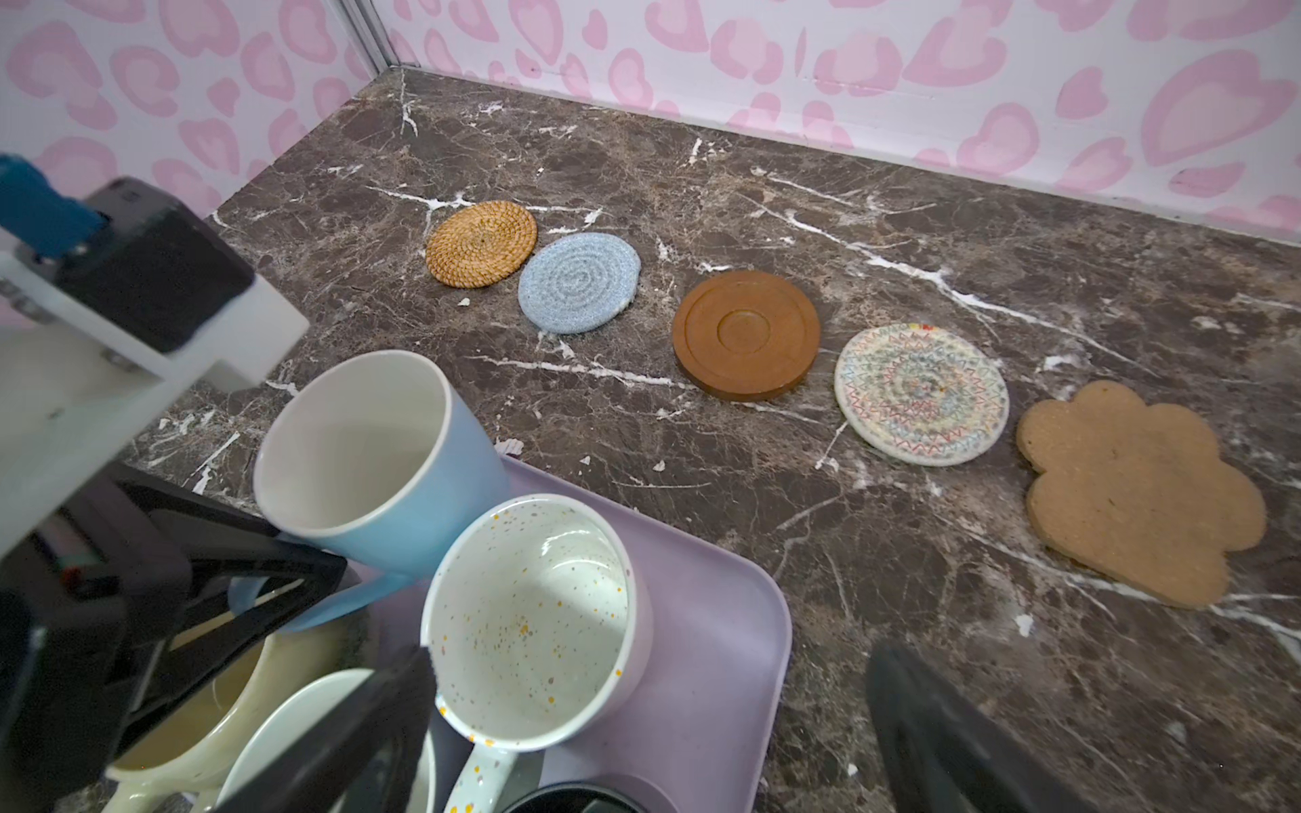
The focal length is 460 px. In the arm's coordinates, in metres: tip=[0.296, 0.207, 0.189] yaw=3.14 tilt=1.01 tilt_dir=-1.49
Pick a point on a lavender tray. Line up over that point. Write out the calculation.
Lavender tray: pixel (710, 634)
Spot straight below the gripper: (683, 684)
Offset right in the image ≈ 0.016 m
Offset up in the image ≈ 0.023 m
Image right, in the arm's axes = (cos(yaw), sin(yaw)) = (cos(3.14), sin(3.14)) = (-1.000, 0.002)
Image up, in the arm's axes = (-sin(yaw), cos(yaw)) = (-0.002, -1.000)
Move = offset right * image right + offset up * image up = 0.016 * (-1.000, 0.002) + 0.023 * (-0.002, -1.000) = (-0.016, -0.023) m
Target = tip + move = (0.296, 0.207) + (-0.016, -0.023) = (0.280, 0.184) m
Distance to move = sqrt((-0.016)^2 + (-0.023)^2) = 0.028 m
Lined up to begin with (within 0.02 m)? 0.028 >= 0.02, so no
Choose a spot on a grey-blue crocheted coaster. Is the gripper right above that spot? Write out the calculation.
Grey-blue crocheted coaster: pixel (578, 282)
Spot straight below the gripper: (683, 684)
Offset right in the image ≈ -0.076 m
Offset up in the image ≈ 0.282 m
Image right, in the arm's axes = (cos(yaw), sin(yaw)) = (cos(3.14), sin(3.14)) = (-1.000, 0.002)
Image up, in the arm's axes = (-sin(yaw), cos(yaw)) = (-0.002, -1.000)
Move = offset right * image right + offset up * image up = -0.076 * (-1.000, 0.002) + 0.282 * (-0.002, -1.000) = (0.075, -0.282) m
Target = tip + move = (0.296, 0.207) + (0.075, -0.282) = (0.371, -0.075) m
Distance to move = sqrt(0.075^2 + (-0.282)^2) = 0.292 m
Lined up (within 0.02 m)? 0.292 >= 0.02, so no
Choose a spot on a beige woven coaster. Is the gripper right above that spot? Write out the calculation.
Beige woven coaster: pixel (920, 393)
Spot straight below the gripper: (683, 684)
Offset right in the image ≈ 0.167 m
Offset up in the image ≈ 0.157 m
Image right, in the arm's axes = (cos(yaw), sin(yaw)) = (cos(3.14), sin(3.14)) = (-1.000, 0.002)
Image up, in the arm's axes = (-sin(yaw), cos(yaw)) = (-0.002, -1.000)
Move = offset right * image right + offset up * image up = 0.167 * (-1.000, 0.002) + 0.157 * (-0.002, -1.000) = (-0.167, -0.157) m
Target = tip + move = (0.296, 0.207) + (-0.167, -0.157) = (0.129, 0.050) m
Distance to move = sqrt((-0.167)^2 + (-0.157)^2) = 0.229 m
Lined up (within 0.02 m)? 0.229 >= 0.02, so no
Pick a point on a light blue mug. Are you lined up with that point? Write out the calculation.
Light blue mug: pixel (394, 458)
Spot straight below the gripper: (683, 684)
Offset right in the image ≈ -0.148 m
Offset up in the image ≈ 0.100 m
Image right, in the arm's axes = (cos(yaw), sin(yaw)) = (cos(3.14), sin(3.14)) = (-1.000, 0.002)
Image up, in the arm's axes = (-sin(yaw), cos(yaw)) = (-0.002, -1.000)
Move = offset right * image right + offset up * image up = -0.148 * (-1.000, 0.002) + 0.100 * (-0.002, -1.000) = (0.148, -0.100) m
Target = tip + move = (0.296, 0.207) + (0.148, -0.100) = (0.444, 0.107) m
Distance to move = sqrt(0.148^2 + (-0.100)^2) = 0.179 m
Lined up (within 0.02 m)? 0.179 >= 0.02, so no
